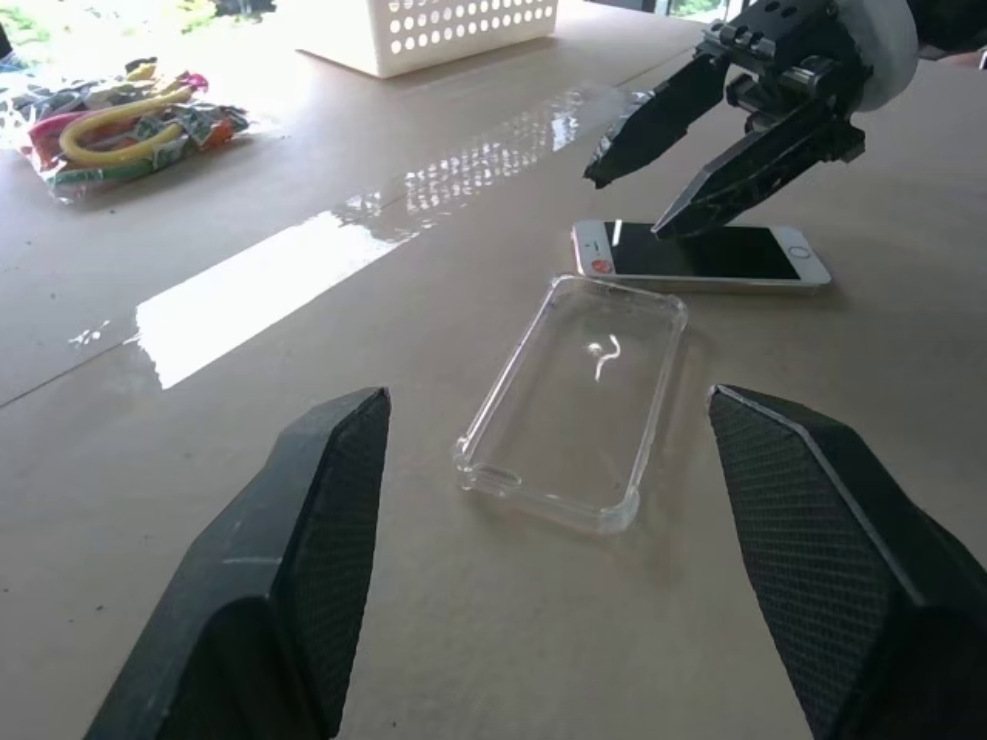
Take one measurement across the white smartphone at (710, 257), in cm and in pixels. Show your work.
Actual size ~ 11.6 cm
Edges: (575, 251), (821, 262)
Size in the image = sqrt((821 - 575)**2 + (262 - 251)**2) = 246 px
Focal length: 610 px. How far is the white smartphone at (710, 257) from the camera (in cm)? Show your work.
Distance = focal length * actual size / size in the image = 610 * 11.6 / 246 = 28.8 cm
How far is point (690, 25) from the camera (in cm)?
62.4
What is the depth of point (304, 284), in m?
0.278
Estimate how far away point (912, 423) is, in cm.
21.7
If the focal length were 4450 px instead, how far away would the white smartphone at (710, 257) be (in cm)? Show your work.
Distance = focal length * actual size / size in the image = 4450 * 11.6 / 246 = 209.8 cm
